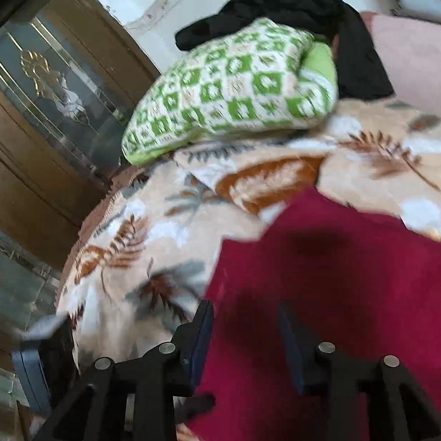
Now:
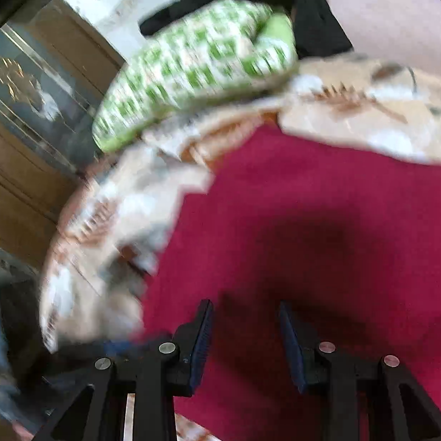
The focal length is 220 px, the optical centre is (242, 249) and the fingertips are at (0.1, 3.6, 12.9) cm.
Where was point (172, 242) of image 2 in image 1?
[212, 288]
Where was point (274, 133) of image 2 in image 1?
[317, 196]
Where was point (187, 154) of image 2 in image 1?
[225, 191]
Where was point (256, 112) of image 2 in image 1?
[296, 156]
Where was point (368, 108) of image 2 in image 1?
[403, 164]
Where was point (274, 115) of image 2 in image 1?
[314, 163]
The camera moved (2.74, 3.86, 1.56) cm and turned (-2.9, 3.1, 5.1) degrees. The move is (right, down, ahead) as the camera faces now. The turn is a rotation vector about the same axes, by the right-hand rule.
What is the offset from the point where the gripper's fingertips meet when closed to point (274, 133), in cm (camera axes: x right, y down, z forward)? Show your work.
Match in image 1: (317, 196)
Lens distortion: too large to triangulate
Depth by eye ≈ 17.3 cm
Right of the camera ≈ 2.8 cm
Down from the camera ≈ -10.3 cm
Offset = (right, down, depth) - fingertips = (2.8, -10.3, 17.3) - (0.1, 3.6, 12.9) = (2.7, -13.9, 4.4) cm
Between the fingers? no
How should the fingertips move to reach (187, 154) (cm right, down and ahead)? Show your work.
Match in image 1: (225, 191)
Lens distortion: too large to triangulate
Depth by eye ≈ 28.6 cm
Right of the camera ≈ -7.7 cm
Down from the camera ≈ -13.5 cm
Offset = (right, down, depth) - fingertips = (-7.7, -13.5, 28.6) - (0.1, 3.6, 12.9) = (-7.8, -17.1, 15.7) cm
Between the fingers? no
